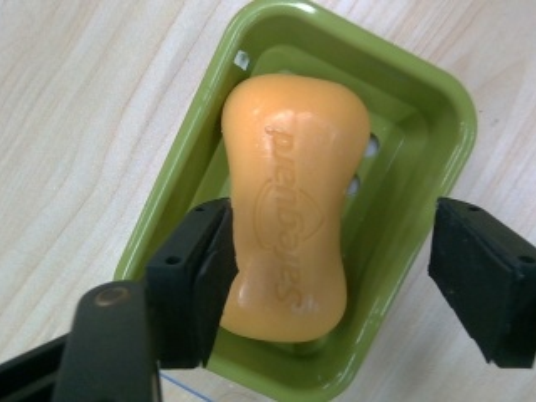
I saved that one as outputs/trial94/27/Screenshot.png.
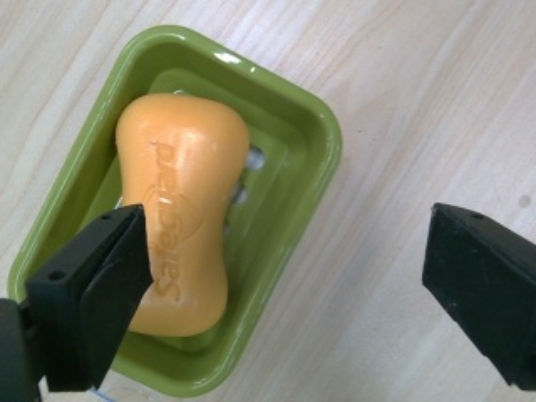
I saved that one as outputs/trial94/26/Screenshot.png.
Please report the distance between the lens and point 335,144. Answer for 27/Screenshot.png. around 9.8 cm
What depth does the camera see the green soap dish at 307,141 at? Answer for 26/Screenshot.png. around 15.5 cm
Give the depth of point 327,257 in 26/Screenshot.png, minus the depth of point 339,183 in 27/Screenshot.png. 7.8 cm
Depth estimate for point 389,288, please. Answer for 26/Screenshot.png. around 18.3 cm
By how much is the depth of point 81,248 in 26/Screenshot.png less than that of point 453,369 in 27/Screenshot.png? 9.1 cm
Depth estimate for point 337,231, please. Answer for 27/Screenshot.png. around 10.6 cm
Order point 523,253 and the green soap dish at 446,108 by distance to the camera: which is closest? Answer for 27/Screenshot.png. point 523,253
